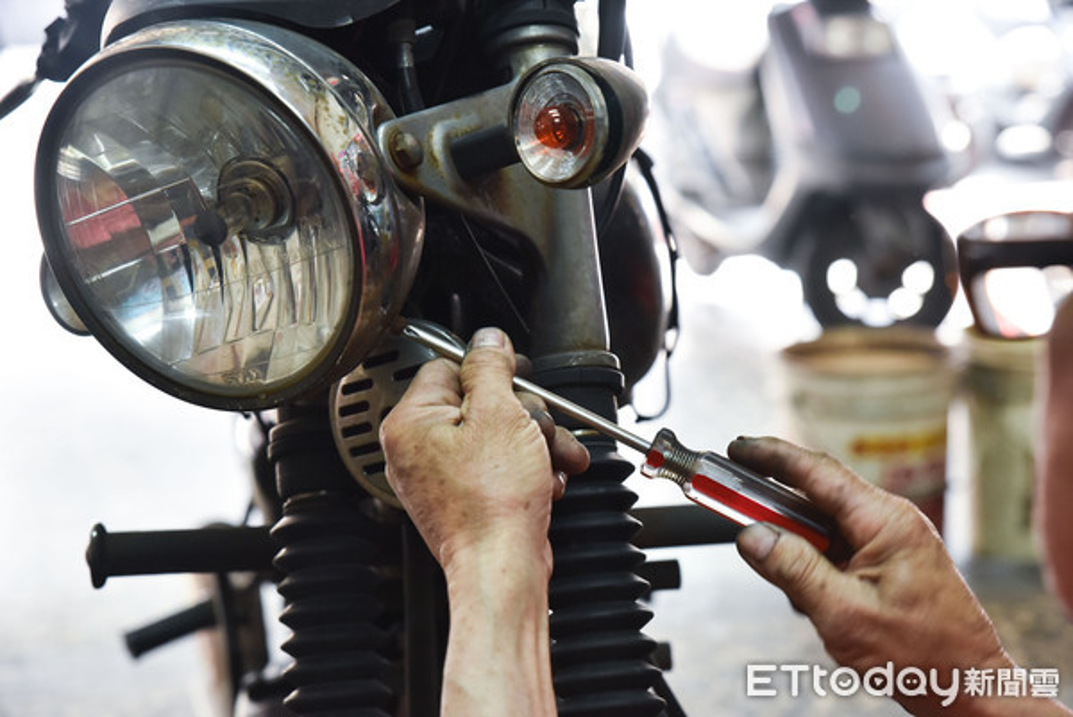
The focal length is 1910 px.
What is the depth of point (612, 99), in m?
0.91
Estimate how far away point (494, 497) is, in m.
0.94
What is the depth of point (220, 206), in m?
0.95
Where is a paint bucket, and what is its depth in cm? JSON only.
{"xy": [1002, 444], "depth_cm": 259.2}
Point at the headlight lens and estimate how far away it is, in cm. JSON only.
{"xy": [220, 217], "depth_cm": 95.6}
